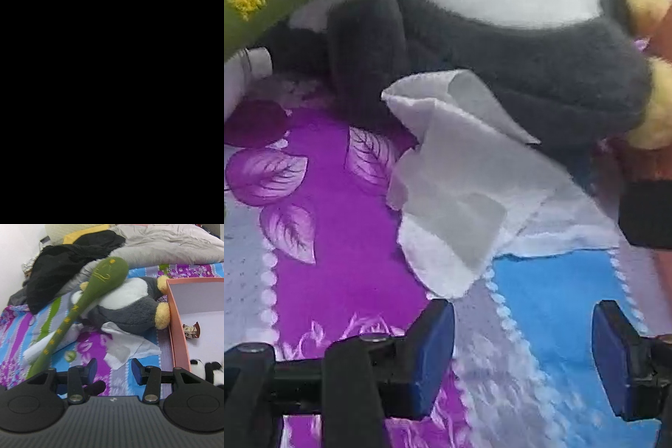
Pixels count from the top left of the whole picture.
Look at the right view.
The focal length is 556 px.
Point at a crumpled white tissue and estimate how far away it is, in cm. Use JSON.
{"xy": [459, 179], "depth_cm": 29.1}
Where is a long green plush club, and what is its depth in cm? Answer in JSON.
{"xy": [245, 17], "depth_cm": 22.1}
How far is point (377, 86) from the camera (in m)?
0.291
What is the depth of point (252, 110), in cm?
28.9
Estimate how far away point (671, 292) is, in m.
0.323
